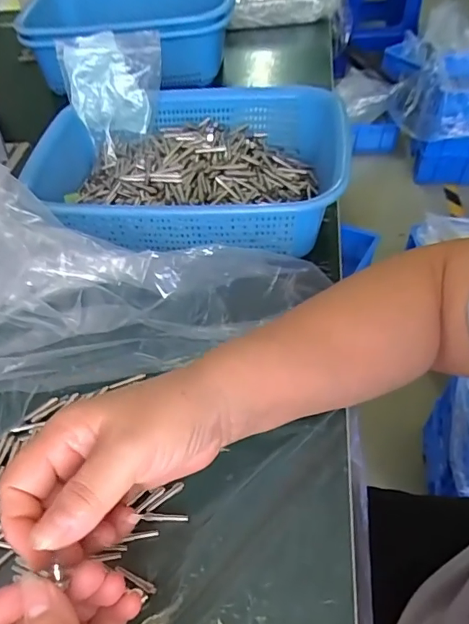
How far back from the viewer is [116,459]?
21.0 centimetres

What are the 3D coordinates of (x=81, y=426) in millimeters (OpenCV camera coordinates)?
(-75, 57, 226)

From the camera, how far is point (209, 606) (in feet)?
0.822

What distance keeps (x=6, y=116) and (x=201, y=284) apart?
21.78 inches

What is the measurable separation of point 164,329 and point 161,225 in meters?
0.092

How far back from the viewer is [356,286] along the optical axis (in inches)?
13.55

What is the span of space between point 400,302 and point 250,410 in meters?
0.128

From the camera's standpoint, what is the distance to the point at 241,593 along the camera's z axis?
25.6 centimetres

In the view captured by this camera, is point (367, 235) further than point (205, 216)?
Yes

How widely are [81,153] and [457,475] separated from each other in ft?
2.540

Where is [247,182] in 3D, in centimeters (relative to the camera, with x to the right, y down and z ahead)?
(0.9, -11.5, 48.3)

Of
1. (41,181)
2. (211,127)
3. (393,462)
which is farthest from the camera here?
(393,462)

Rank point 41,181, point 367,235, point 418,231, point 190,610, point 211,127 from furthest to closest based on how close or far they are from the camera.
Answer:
1. point 367,235
2. point 418,231
3. point 211,127
4. point 41,181
5. point 190,610

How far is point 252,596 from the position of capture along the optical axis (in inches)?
10.05

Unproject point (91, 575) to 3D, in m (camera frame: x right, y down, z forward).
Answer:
(-0.065, 0.120, 0.200)

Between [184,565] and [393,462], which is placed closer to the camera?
[184,565]

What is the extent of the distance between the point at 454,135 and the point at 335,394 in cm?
163.2

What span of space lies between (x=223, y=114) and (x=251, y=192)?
116 mm

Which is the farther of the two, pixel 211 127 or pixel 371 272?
pixel 211 127

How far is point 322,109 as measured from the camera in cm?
51.5

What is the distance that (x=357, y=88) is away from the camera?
207.5cm

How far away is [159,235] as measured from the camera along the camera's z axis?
42.1cm

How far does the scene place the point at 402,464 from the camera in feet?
3.631
